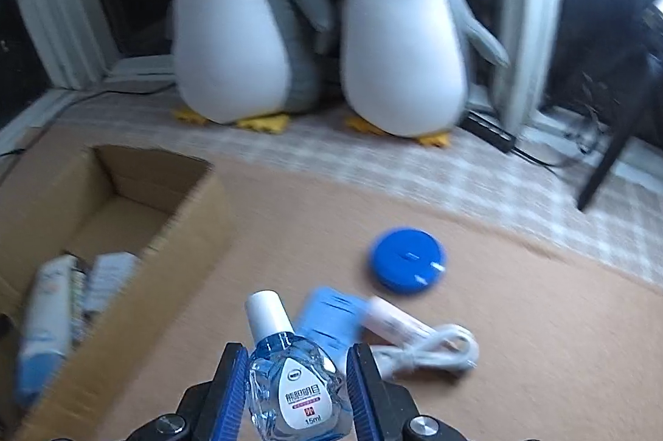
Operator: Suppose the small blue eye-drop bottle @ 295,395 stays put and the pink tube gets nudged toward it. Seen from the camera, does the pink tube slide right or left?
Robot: left
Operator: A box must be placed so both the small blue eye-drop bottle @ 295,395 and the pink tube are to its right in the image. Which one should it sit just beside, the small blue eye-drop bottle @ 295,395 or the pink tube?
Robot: the small blue eye-drop bottle
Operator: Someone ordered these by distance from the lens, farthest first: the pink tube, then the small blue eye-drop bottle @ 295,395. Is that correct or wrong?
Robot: correct
